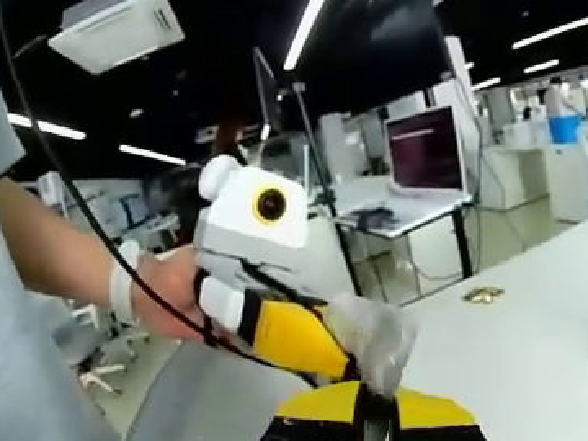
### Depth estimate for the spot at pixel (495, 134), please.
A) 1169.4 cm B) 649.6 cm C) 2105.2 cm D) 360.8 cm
D

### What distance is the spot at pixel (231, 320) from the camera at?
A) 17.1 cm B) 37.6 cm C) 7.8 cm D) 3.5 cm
A

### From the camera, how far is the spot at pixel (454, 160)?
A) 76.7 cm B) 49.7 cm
A

